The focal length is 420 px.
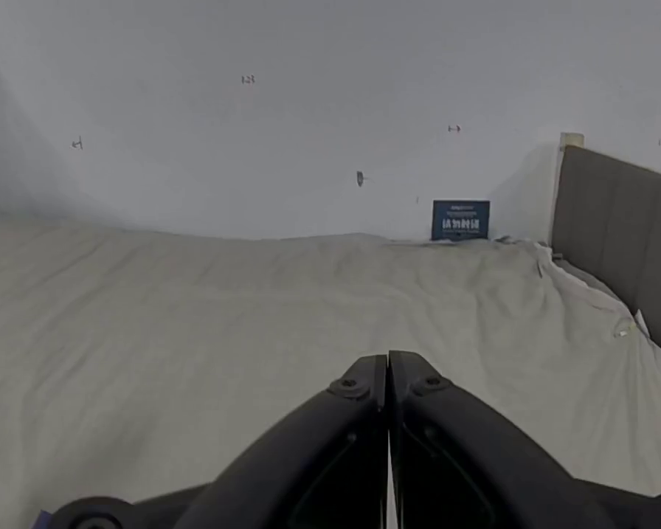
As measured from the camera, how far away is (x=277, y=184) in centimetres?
124.2

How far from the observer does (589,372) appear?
0.58 meters

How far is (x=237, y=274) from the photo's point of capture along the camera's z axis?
1006 millimetres

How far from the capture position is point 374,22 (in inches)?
40.49

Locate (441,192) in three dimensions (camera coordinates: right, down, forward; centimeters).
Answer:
(33.0, -21.2, 120.6)

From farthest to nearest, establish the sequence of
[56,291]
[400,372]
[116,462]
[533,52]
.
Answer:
[533,52] → [56,291] → [116,462] → [400,372]

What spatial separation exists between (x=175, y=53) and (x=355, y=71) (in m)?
0.56

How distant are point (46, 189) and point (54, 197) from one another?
4.4 centimetres

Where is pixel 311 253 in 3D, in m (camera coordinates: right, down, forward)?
(-0.051, -0.029, 1.131)

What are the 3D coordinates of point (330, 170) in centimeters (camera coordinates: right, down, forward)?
(-0.4, -27.5, 121.1)

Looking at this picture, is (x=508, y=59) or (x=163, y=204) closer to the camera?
(x=508, y=59)

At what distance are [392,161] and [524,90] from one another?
17.79 inches

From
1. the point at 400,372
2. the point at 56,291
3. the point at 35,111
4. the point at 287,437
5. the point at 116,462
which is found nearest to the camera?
the point at 287,437

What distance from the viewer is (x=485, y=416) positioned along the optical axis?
7.7cm

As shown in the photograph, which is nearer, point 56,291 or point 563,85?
point 56,291

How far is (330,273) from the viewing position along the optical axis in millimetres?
1000

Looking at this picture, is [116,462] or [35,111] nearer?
[116,462]

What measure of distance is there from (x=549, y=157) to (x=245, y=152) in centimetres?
93.2

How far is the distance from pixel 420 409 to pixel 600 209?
956mm

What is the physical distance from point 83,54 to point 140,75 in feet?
0.82

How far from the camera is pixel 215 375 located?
65.3 centimetres

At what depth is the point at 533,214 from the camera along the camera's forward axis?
120.4 cm

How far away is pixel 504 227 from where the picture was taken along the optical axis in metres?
1.23
